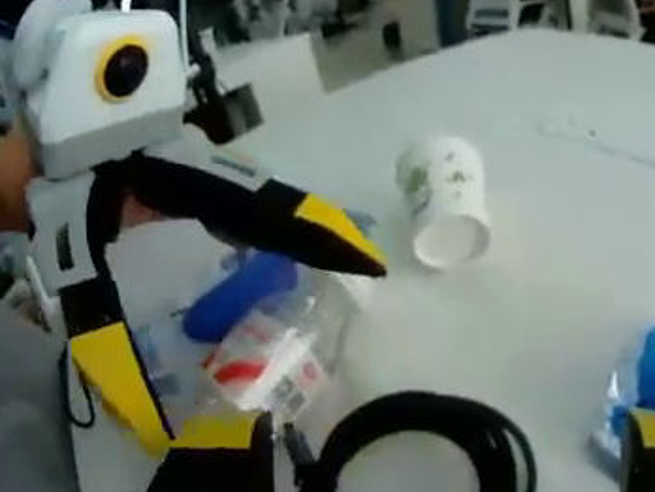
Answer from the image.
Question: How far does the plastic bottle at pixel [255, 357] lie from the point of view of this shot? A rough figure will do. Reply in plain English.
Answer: Somewhere near 198 mm.

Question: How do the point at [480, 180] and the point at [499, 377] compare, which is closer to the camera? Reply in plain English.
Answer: Going with the point at [499, 377].

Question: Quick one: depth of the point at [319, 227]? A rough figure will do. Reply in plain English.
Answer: Around 175 mm.

